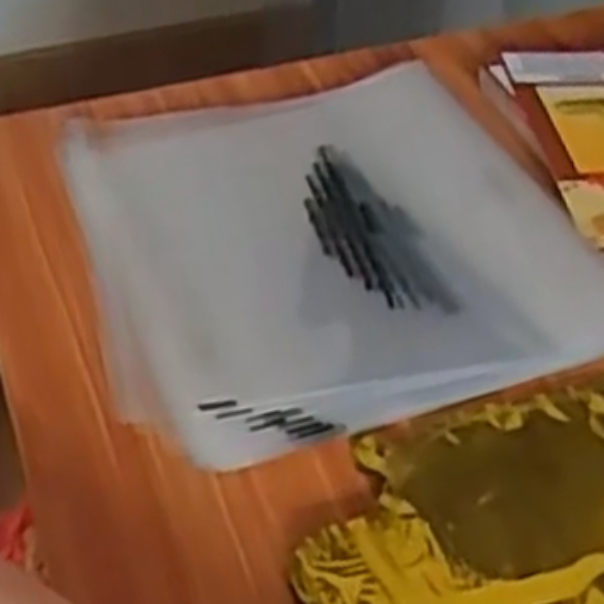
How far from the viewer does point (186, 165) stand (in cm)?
58.5

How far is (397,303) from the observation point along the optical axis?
20.70 inches

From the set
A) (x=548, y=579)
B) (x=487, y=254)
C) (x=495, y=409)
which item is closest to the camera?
(x=548, y=579)

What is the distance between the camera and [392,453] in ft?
1.546

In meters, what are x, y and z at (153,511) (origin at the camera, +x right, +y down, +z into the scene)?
(-0.055, 0.077, 0.450)

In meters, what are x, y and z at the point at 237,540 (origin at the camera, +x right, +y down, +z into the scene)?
(-0.024, 0.086, 0.448)

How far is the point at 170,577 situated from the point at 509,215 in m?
0.232

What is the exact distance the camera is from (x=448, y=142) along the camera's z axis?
58.2cm

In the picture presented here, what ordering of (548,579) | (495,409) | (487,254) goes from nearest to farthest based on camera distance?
(548,579), (495,409), (487,254)

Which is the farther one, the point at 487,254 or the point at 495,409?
the point at 487,254

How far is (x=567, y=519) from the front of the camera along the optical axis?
455 mm

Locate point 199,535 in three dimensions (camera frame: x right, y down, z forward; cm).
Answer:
(-3.8, 8.5, 44.7)

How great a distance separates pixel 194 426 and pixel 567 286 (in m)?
0.174

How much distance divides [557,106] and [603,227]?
91 mm

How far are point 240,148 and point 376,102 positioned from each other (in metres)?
0.075

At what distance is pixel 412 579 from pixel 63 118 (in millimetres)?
303

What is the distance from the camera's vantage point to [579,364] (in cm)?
50.7

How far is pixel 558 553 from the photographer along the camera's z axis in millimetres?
445

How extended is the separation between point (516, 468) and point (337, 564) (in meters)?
0.083

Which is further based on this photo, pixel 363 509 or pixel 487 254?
pixel 487 254

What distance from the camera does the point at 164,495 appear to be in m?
0.454

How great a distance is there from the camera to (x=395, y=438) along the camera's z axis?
478 millimetres
